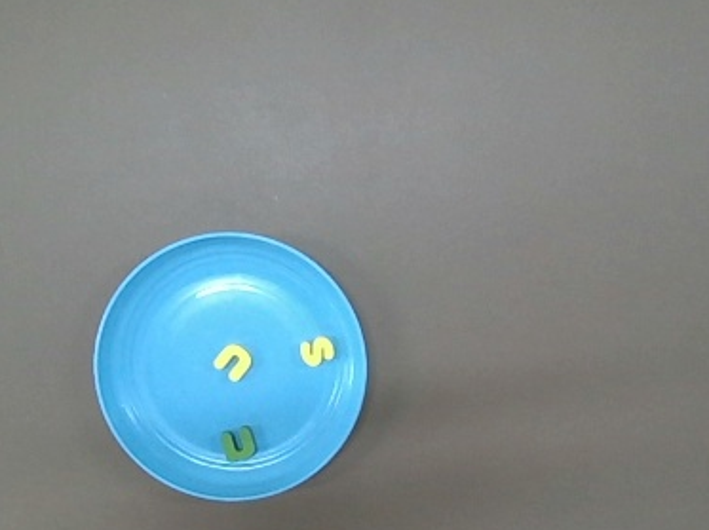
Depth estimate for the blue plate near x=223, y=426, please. 553 mm
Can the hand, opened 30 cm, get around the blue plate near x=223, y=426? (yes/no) yes
